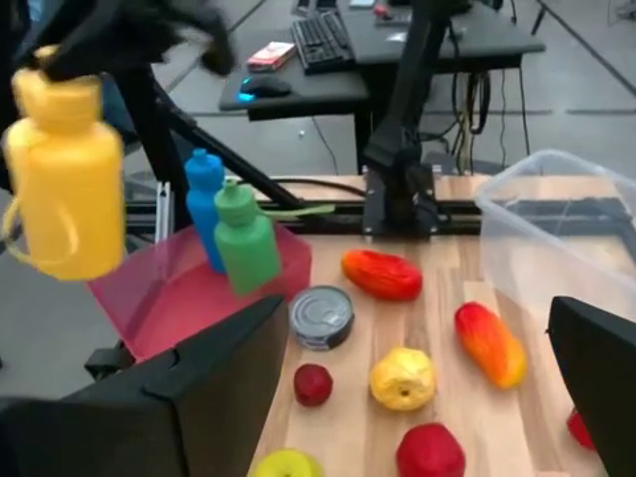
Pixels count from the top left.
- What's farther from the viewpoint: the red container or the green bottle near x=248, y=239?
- The red container
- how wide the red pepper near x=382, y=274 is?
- 6.6 cm
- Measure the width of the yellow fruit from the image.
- 7.1 cm
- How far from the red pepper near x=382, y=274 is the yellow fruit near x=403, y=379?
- 17.4 cm
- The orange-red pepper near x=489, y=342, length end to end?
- 11.3 cm
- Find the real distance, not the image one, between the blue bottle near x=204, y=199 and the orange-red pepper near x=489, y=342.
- 41.2 cm
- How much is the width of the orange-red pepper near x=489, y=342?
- 5.6 cm
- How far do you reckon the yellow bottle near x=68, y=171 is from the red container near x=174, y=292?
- 36.7 cm
